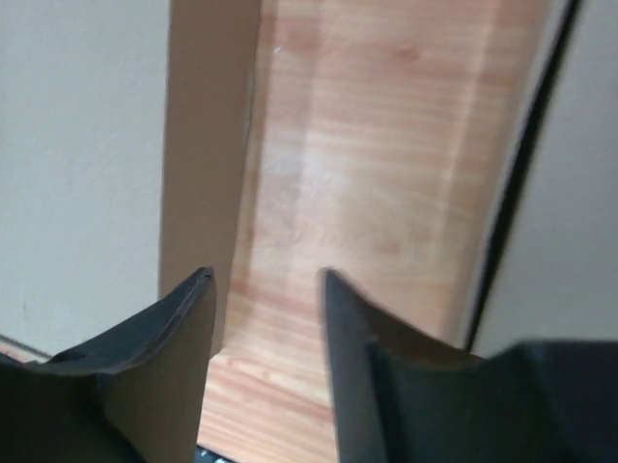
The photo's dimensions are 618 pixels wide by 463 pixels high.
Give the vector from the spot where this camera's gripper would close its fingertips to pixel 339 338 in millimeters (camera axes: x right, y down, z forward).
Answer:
(29, 11, -38)

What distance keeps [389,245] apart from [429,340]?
12.8 cm

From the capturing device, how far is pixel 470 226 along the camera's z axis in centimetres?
19.8

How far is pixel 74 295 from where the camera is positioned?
0.203 m

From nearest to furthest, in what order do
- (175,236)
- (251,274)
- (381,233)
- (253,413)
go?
(175,236) → (381,233) → (251,274) → (253,413)

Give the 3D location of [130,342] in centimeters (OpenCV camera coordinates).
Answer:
(-3.5, 2.2, 7.8)

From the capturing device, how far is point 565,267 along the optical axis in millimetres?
132

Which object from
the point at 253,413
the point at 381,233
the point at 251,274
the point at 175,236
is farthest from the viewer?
the point at 253,413

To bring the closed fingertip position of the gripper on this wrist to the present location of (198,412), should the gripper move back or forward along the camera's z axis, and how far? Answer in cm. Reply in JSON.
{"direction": "back", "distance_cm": 3.3}

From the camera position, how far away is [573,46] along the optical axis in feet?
0.391

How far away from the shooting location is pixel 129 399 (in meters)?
0.061

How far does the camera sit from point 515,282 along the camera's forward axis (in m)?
0.136

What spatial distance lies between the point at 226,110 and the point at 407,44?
0.088 m

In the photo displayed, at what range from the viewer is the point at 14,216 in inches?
8.00

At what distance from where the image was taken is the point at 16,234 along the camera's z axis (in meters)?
0.206

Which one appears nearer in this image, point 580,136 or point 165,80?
point 580,136

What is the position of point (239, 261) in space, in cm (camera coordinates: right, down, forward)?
(-4.0, 1.8, 23.8)

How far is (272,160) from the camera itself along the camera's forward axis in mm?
219

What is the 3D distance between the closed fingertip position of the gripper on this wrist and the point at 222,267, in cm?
8.8

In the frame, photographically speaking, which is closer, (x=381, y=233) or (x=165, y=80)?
(x=165, y=80)

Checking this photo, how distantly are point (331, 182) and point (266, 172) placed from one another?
1.43 inches

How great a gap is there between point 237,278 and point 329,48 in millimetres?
133

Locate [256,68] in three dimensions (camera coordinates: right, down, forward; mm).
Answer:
(-27, -84, 210)

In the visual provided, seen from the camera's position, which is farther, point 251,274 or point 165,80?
point 251,274

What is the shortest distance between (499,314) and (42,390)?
0.133 m

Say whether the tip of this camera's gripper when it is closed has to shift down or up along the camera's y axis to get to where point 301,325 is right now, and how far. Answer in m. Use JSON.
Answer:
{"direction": "down", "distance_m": 0.036}

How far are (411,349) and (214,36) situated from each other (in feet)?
0.529
